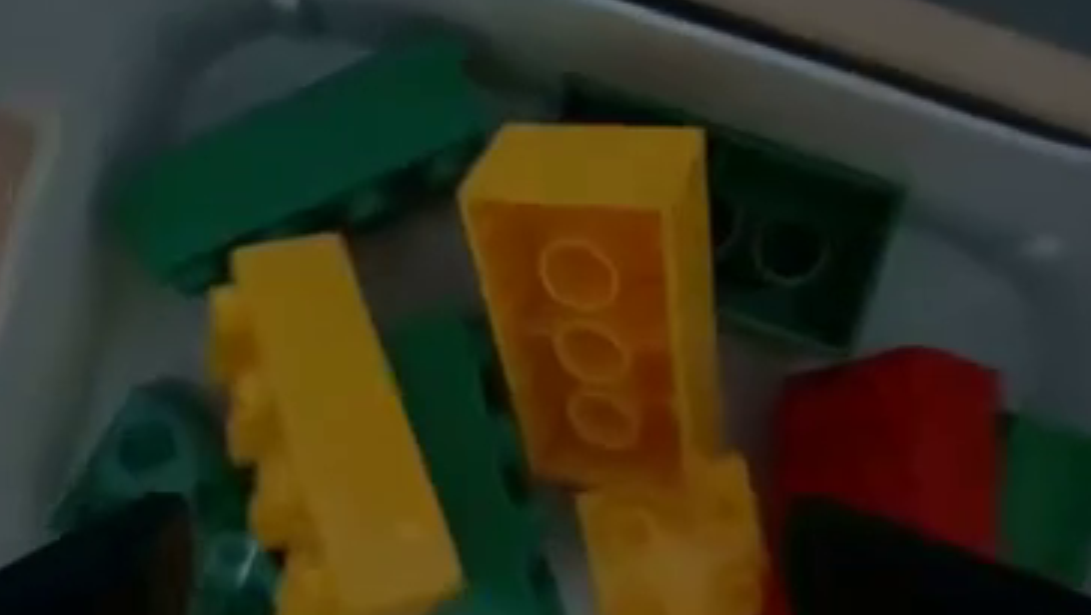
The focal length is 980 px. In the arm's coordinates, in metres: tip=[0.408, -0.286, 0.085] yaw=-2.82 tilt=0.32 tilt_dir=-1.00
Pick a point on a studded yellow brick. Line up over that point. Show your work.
Studded yellow brick: at (672, 538)
Going straight down, the gripper lands at: (496, 461)
Gap right in the image: about 0.030 m
Gap up in the image: about -0.013 m
Image right, in the arm's axes = (cos(yaw), sin(yaw)) = (cos(-2.82), sin(-2.82)) = (-0.949, -0.316)
Image up, in the arm's axes = (-sin(yaw), cos(yaw)) = (0.316, -0.949)
Move = gap right * image right + gap up * image up = 0.030 * (-0.949, -0.316) + (-0.013) * (0.316, -0.949) = (-0.033, 0.003) m
Goal = tip + move = (0.408, -0.286) + (-0.033, 0.003) = (0.375, -0.283) m
Length of the move = sqrt((-0.033)^2 + 0.003^2) = 0.033 m
Already lined up (within 0.02 m)? 0.033 >= 0.02, so no
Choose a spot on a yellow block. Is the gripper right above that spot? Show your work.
Yellow block: at (585, 196)
Going straight down, the gripper lands at: (496, 461)
Gap right in the image: about 0.013 m
Gap up in the image: about 0.041 m
Image right, in the arm's axes = (cos(yaw), sin(yaw)) = (cos(-2.82), sin(-2.82)) = (-0.949, -0.316)
Image up, in the arm's axes = (-sin(yaw), cos(yaw)) = (0.316, -0.949)
Move = gap right * image right + gap up * image up = 0.013 * (-0.949, -0.316) + 0.041 * (0.316, -0.949) = (0.001, -0.043) m
Goal = tip + move = (0.408, -0.286) + (0.001, -0.043) = (0.409, -0.329) m
Length of the move = sqrt(0.001^2 + (-0.043)^2) = 0.043 m
Lined up (within 0.02 m)? 0.043 >= 0.02, so no
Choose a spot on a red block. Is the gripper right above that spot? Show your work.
Red block: at (885, 448)
Going straight down, the gripper lands at: (496, 461)
Gap right in the image: about 0.063 m
Gap up in the image: about 0.003 m
Image right, in the arm's axes = (cos(yaw), sin(yaw)) = (cos(-2.82), sin(-2.82)) = (-0.949, -0.316)
Image up, in the arm's axes = (-sin(yaw), cos(yaw)) = (0.316, -0.949)
Move = gap right * image right + gap up * image up = 0.063 * (-0.949, -0.316) + 0.003 * (0.316, -0.949) = (-0.059, -0.023) m
Goal = tip + move = (0.408, -0.286) + (-0.059, -0.023) = (0.349, -0.309) m
Length of the move = sqrt((-0.059)^2 + (-0.023)^2) = 0.063 m
Lined up (within 0.02 m)? 0.063 >= 0.02, so no
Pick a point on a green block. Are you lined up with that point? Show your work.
Green block: at (346, 151)
Going straight down, the gripper lands at: (496, 461)
Gap right in the image: about -0.025 m
Gap up in the image: about 0.052 m
Image right, in the arm's axes = (cos(yaw), sin(yaw)) = (cos(-2.82), sin(-2.82)) = (-0.949, -0.316)
Image up, in the arm's axes = (-sin(yaw), cos(yaw)) = (0.316, -0.949)
Move = gap right * image right + gap up * image up = -0.025 * (-0.949, -0.316) + 0.052 * (0.316, -0.949) = (0.040, -0.041) m
Goal = tip + move = (0.408, -0.286) + (0.040, -0.041) = (0.448, -0.327) m
Length of the move = sqrt(0.040^2 + (-0.041)^2) = 0.057 m
Lined up (within 0.02 m)? 0.057 >= 0.02, so no
